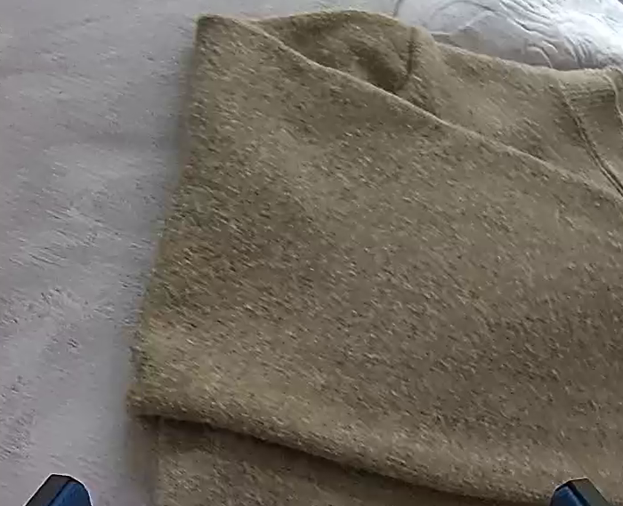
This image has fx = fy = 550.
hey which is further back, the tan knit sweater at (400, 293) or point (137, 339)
The tan knit sweater at (400, 293).
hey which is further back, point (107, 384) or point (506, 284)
Point (506, 284).
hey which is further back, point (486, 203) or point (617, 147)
Point (617, 147).
